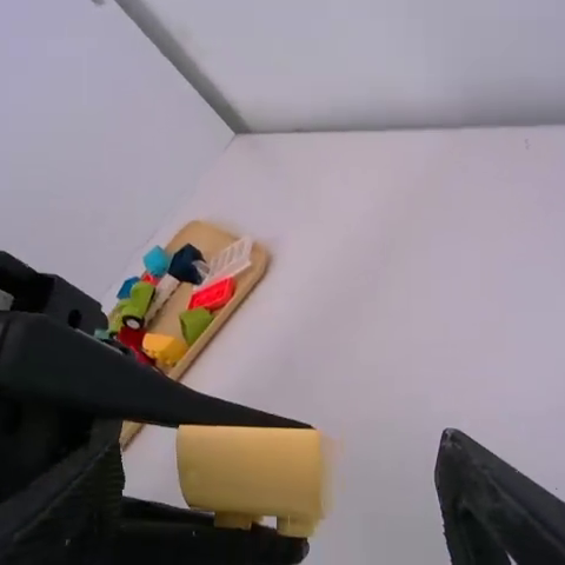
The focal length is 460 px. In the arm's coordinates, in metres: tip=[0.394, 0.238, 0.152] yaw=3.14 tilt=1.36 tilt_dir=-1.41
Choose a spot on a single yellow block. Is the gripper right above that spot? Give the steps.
Single yellow block: pixel (251, 465)
Spot straight below the gripper: (307, 476)
Gap right in the image ≈ -0.010 m
Gap up in the image ≈ 0.003 m
Image right, in the arm's axes = (cos(yaw), sin(yaw)) = (cos(3.14), sin(3.14)) = (-1.000, 0.002)
Image up, in the arm's axes = (-sin(yaw), cos(yaw)) = (-0.002, -1.000)
Move = gap right × image right + gap up × image up = -0.010 × (-1.000, 0.002) + 0.003 × (-0.002, -1.000) = (0.010, -0.003) m
Target = tip + move = (0.394, 0.238) + (0.010, -0.003) = (0.404, 0.235) m
Distance to move = √(0.010² + (-0.003)²) = 0.010 m
Lined up (within 0.02 m)? 0.010 < 0.02, so yes
